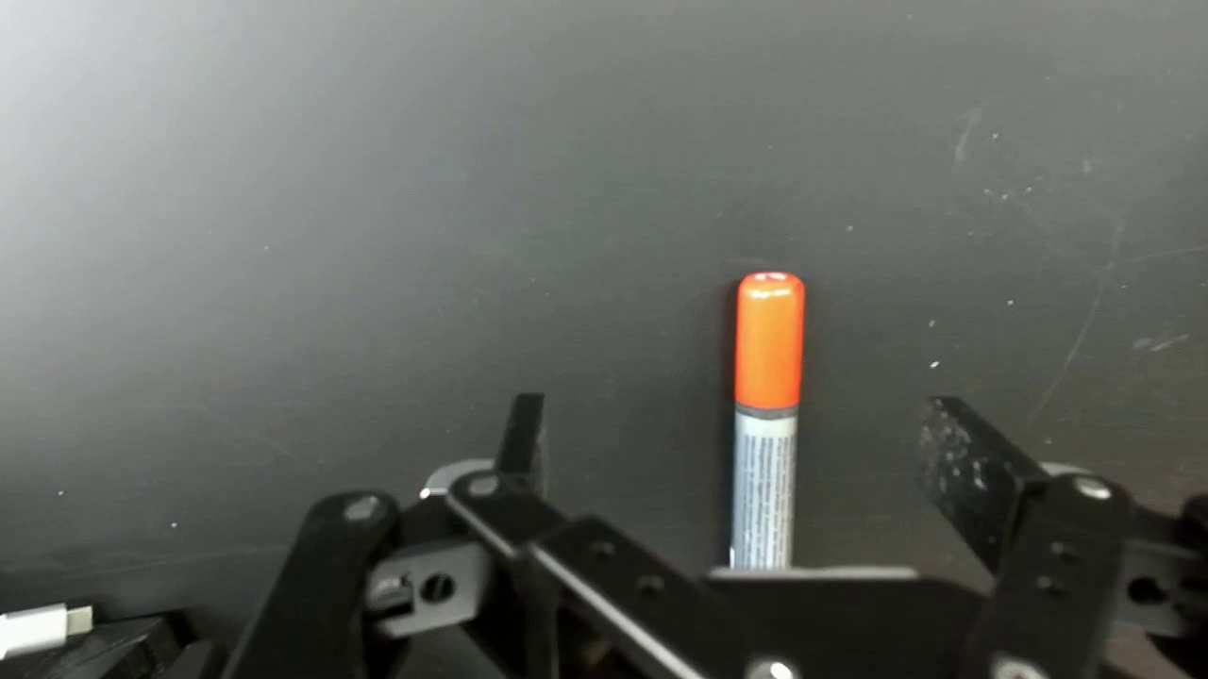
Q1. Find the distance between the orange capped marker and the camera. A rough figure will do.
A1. 192 mm

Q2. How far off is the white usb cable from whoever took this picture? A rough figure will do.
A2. 199 mm

